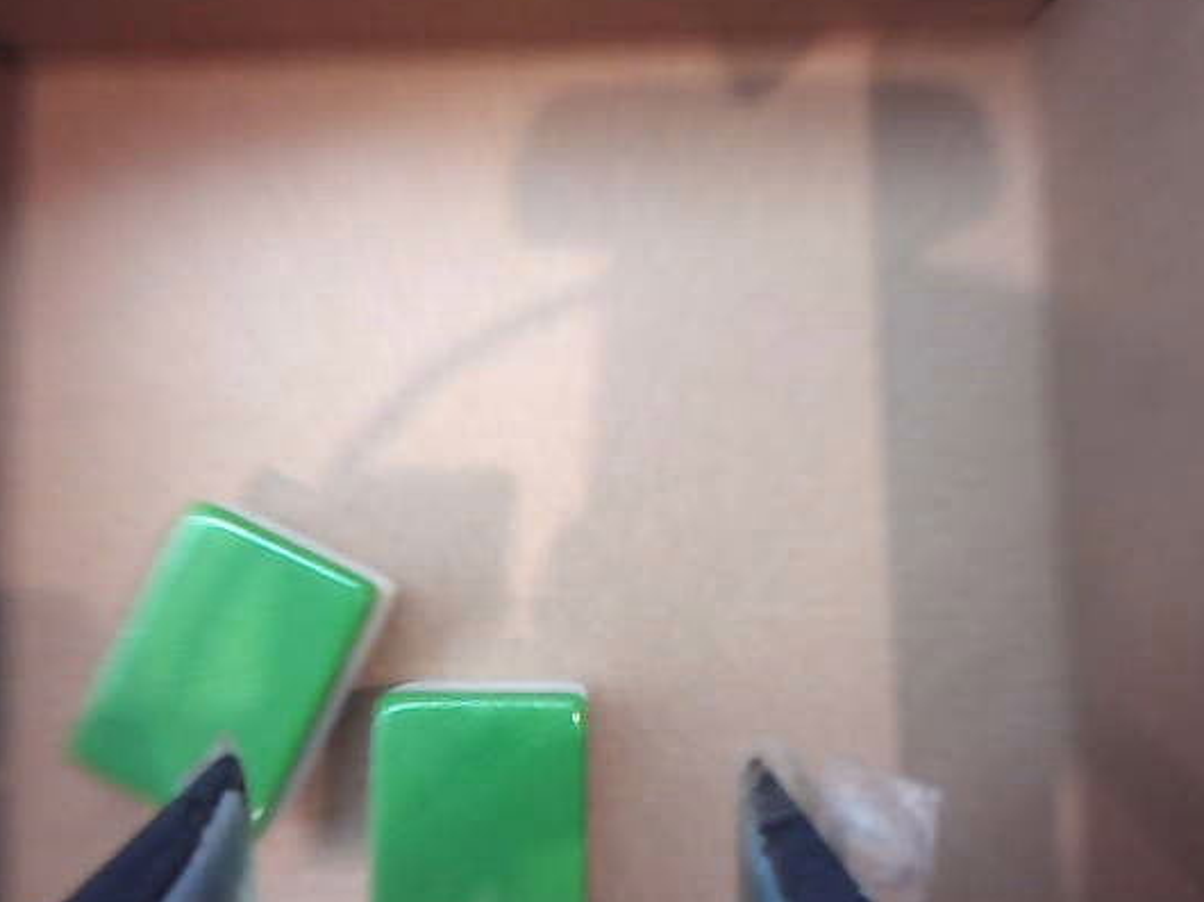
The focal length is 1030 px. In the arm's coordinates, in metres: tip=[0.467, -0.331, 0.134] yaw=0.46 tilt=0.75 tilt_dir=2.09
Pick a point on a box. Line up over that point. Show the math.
Box: pixel (753, 407)
Spot straight below the gripper: (548, 738)
Gap right in the picture ≈ 0.034 m
Gap up in the picture ≈ 0.055 m
Picture right, in the arm's axes = (cos(yaw), sin(yaw)) = (cos(0.46), sin(0.46)) = (0.896, 0.444)
Picture up, in the arm's axes = (-sin(yaw), cos(yaw)) = (-0.444, 0.896)
Move = gap right × picture right + gap up × picture up = 0.034 × (0.896, 0.444) + 0.055 × (-0.444, 0.896) = (0.006, 0.064) m
New position = tip + move = (0.467, -0.331) + (0.006, 0.064) = (0.473, -0.267) m
Length of the move = √(0.006² + 0.064²) = 0.064 m
Lined up before moving (within 0.02 m)? 0.064 ≥ 0.02, so no
